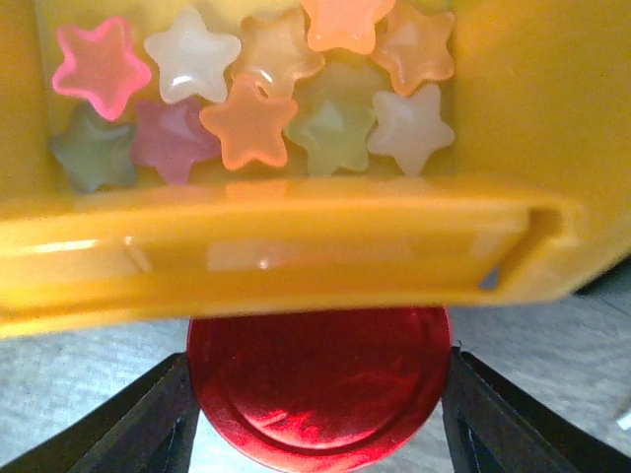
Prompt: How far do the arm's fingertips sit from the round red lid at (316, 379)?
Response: 0.002 m

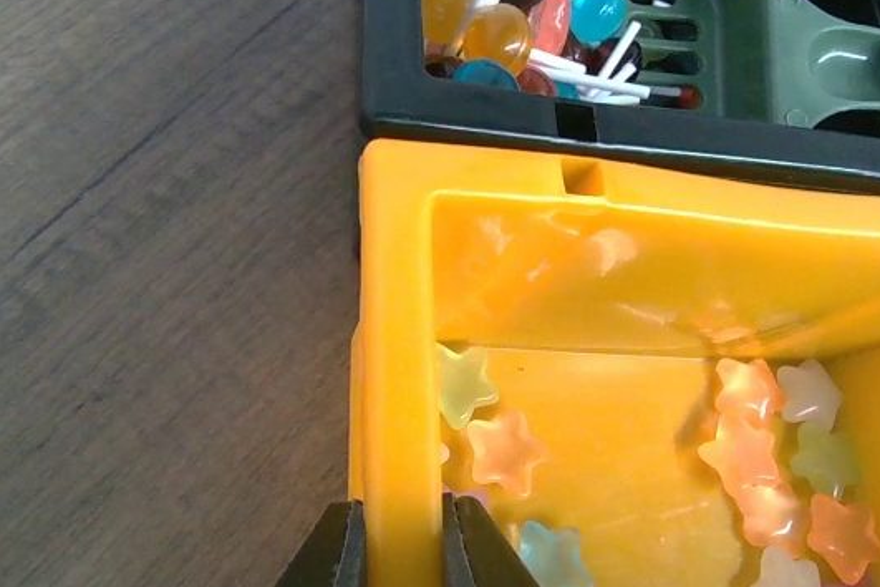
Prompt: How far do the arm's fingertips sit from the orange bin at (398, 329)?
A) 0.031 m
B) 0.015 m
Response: A

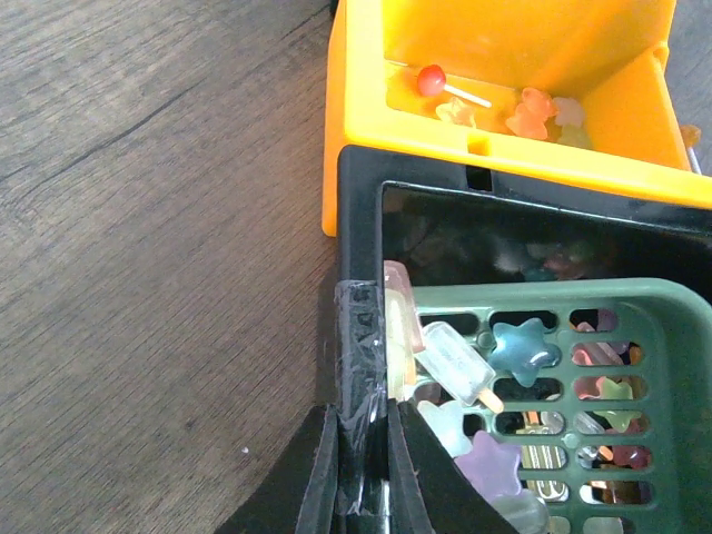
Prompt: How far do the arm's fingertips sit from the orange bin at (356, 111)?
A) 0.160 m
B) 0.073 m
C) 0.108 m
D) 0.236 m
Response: B

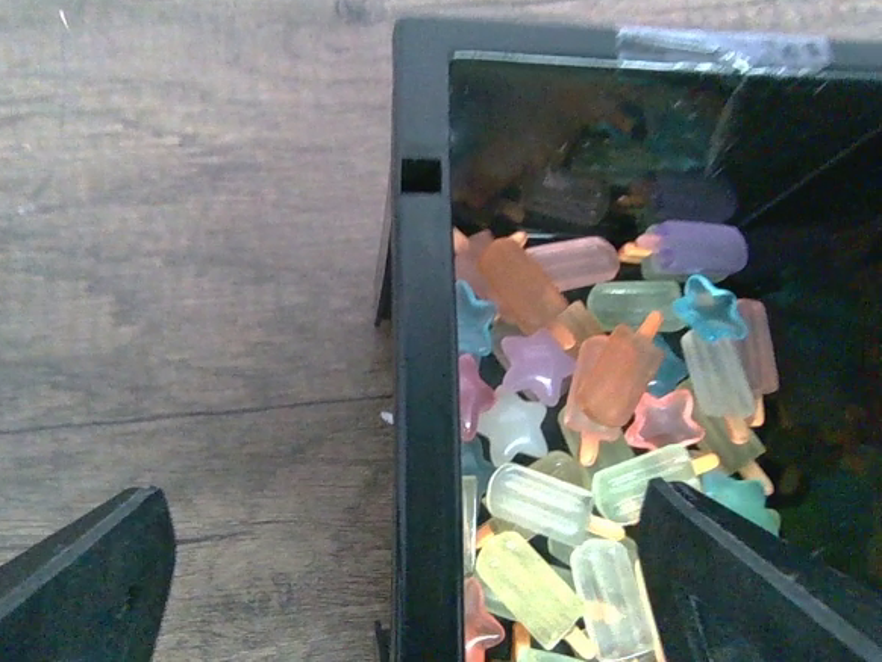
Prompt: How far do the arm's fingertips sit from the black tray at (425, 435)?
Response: 0.016 m

